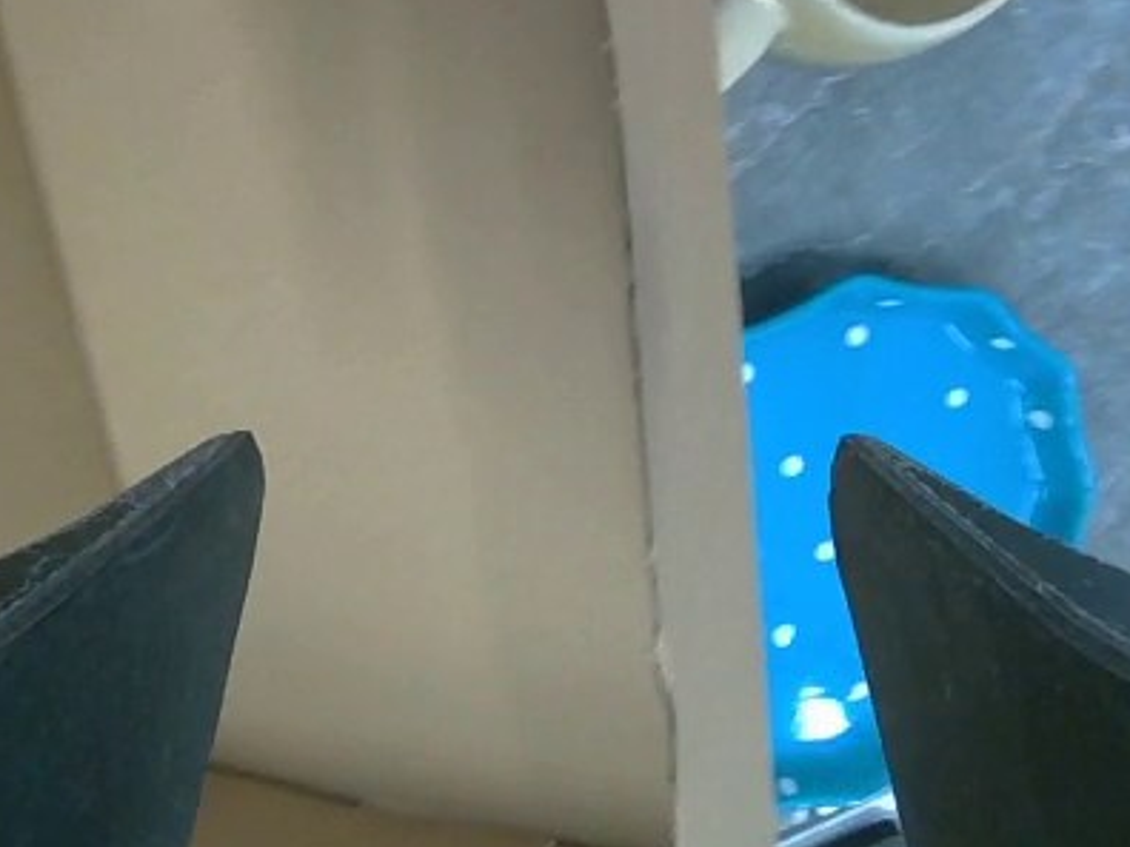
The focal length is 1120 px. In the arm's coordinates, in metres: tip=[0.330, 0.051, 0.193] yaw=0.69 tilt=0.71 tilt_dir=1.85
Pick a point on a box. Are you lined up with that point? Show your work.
Box: pixel (261, 92)
Going straight down, the gripper lands at: (387, 295)
Offset right in the image ≈ -0.024 m
Offset up in the image ≈ 0.045 m
Image right, in the arm's axes = (cos(yaw), sin(yaw)) = (cos(0.69), sin(0.69)) = (0.771, 0.637)
Image up, in the arm's axes = (-sin(yaw), cos(yaw)) = (-0.637, 0.771)
Move = offset right · image right + offset up · image up = -0.024 · (0.771, 0.637) + 0.045 · (-0.637, 0.771) = (-0.047, 0.019) m
New position = tip + move = (0.330, 0.051) + (-0.047, 0.019) = (0.283, 0.070) m
Length of the move = √((-0.047)² + 0.019²) = 0.051 m
Lined up (within 0.02 m)? 0.051 ≥ 0.02, so no
